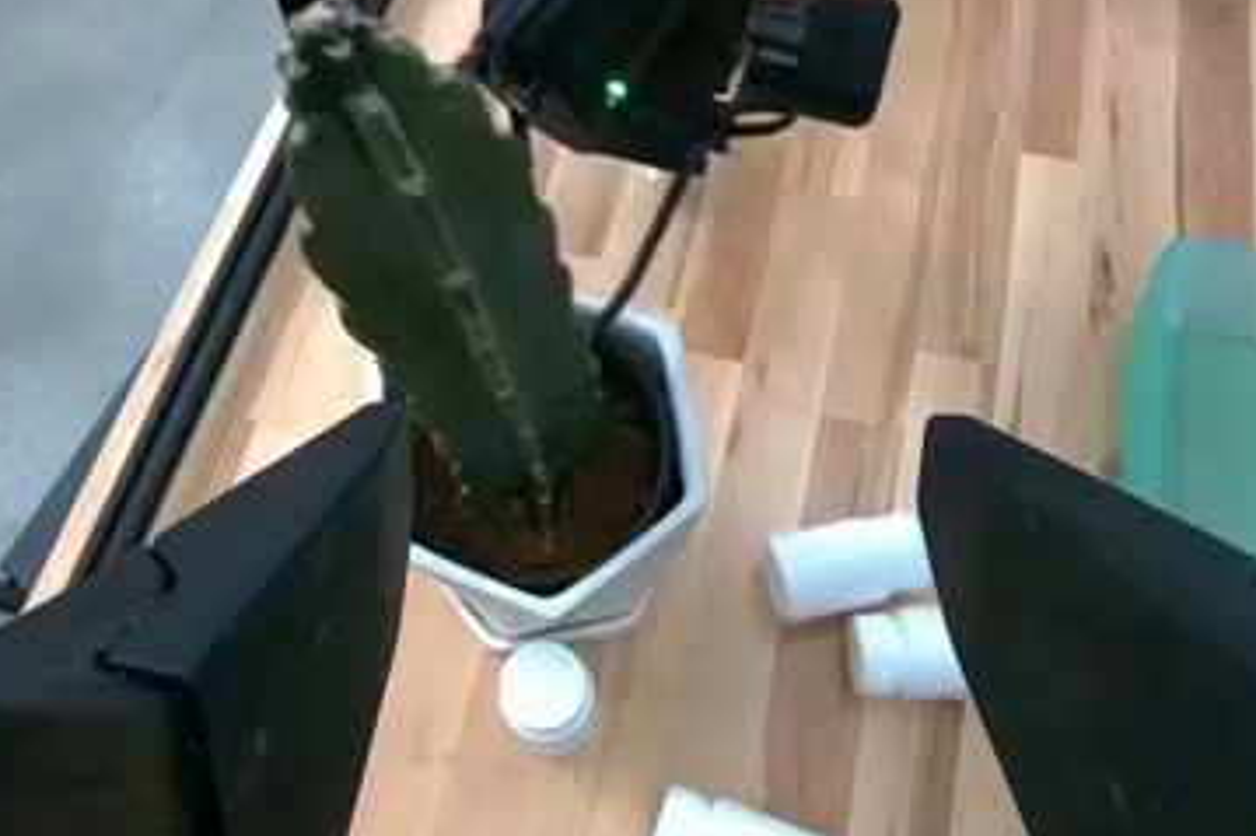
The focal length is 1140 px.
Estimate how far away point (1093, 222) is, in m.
0.65
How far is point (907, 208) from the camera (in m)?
0.66
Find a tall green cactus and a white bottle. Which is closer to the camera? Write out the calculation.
Tall green cactus: at (428, 243), depth ≈ 30.1 cm
White bottle: at (841, 564), depth ≈ 52.1 cm
Comparison: 30.1 < 52.1
Closer: tall green cactus
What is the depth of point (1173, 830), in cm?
7.2
